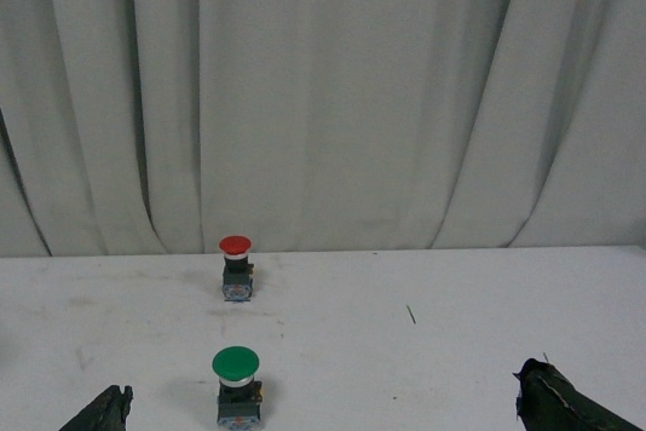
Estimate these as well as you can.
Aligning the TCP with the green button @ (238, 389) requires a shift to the left.
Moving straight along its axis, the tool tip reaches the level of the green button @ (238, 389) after 21.9 cm.
